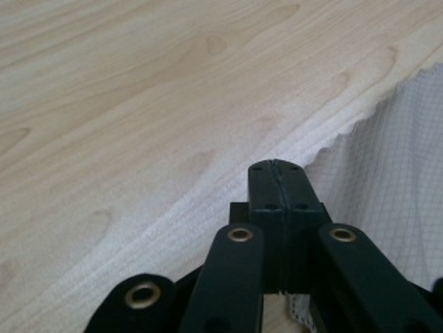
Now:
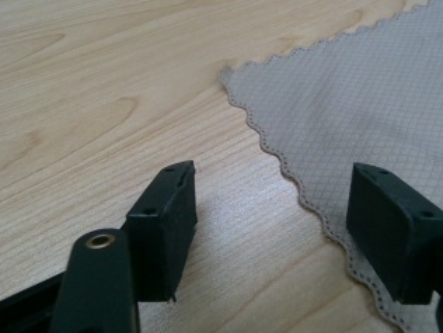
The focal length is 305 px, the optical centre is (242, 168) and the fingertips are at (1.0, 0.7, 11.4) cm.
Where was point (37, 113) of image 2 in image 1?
[7, 238]
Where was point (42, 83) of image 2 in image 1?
[11, 197]
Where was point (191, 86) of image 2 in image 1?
[167, 192]
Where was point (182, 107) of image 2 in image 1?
[159, 220]
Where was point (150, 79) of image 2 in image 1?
[123, 184]
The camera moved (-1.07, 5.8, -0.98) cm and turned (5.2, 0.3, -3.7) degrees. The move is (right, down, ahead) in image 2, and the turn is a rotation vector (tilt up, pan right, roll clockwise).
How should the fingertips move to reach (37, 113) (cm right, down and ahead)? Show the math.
Match in image 1: (7, 238)
Lens distortion: small
With the camera's turn undone = (7, 238) rotated by (-5.2, -0.3, 3.7) degrees = (-6, 252)
Disparity in y = 252 − 113 = 139 px
Pixels from centre = 252 − 168 = 84 px
Depth = (focal length × move down − pixels from centre × move ahead) ÷ disparity = (305 × 5.8 − 84 × (-0.98)) ÷ 139 = (1769 − (-82.32)) ÷ 139 = 1851.32 ÷ 139 = 13.3 cm
Right of the camera ≈ -9.1 cm
Down from the camera ≈ -2.5 cm
Offset = (right, down, depth) − fingertips = (-9.1, -2.5, 13.3) − (1.0, 0.7, 11.4) = (-10.1, -3.2, 1.9) cm
Is that point where the fingertips would close? no
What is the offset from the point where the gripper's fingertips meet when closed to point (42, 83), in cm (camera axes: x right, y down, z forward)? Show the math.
Match in image 1: (11, 197)
Lens distortion: small
With the camera's turn undone = (11, 197) rotated by (-5.2, -0.3, 3.7) degrees = (4, 210)
Disparity in y = 210 − 83 = 127 px
Pixels from centre = 210 − 168 = 42 px
Depth = (focal length × move down − pixels from centre × move ahead) ÷ disparity = (305 × 5.8 − 42 × (-0.98)) ÷ 127 = (1769 − (-41.16)) ÷ 127 = 1810.16 ÷ 127 = 14.3 cm
Right of the camera = (x − centre x) × depth ÷ focal length = (42 − 242) × 14.3 ÷ 305 = -9.4 cm
Down from the camera = (y − centre y) × depth ÷ focal length = (83 − 168) × 14.3 ÷ 305 = -4.0 cm
Offset = (right, down, depth) − fingertips = (-9.4, -4.0, 14.3) − (1.0, 0.7, 11.4) = (-10.4, -4.7, 2.9) cm
Is that point where the fingertips would close? no
